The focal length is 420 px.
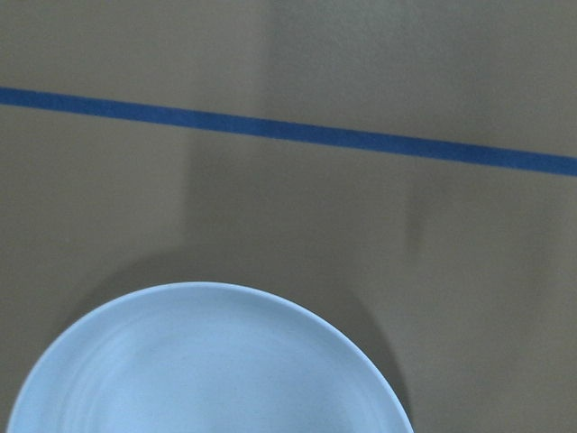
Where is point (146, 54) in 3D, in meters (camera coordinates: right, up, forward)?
(-0.081, 0.091, 0.236)

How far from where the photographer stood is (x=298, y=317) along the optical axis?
0.217 m

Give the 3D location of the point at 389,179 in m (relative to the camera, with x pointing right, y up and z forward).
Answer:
(0.055, 0.019, 0.230)

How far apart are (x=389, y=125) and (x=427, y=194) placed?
0.141 ft

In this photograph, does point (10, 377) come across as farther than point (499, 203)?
Yes

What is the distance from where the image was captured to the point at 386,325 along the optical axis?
9.30 inches

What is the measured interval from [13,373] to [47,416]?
0.043 meters

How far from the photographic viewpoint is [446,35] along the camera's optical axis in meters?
0.222

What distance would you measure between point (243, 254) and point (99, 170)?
9.8 centimetres

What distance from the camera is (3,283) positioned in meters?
0.254

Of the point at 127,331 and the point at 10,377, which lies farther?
the point at 10,377

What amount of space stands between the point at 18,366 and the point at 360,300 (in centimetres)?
21.4

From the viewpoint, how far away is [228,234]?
0.786 feet

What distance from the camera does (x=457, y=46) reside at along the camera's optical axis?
22.2 centimetres

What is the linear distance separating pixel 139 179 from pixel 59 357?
107 mm

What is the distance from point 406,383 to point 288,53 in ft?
0.646

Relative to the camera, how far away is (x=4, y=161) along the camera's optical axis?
0.248 metres

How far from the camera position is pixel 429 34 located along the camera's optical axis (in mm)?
223

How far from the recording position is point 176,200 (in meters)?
0.241

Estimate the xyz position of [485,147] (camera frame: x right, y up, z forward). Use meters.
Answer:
(0.105, 0.036, 0.224)
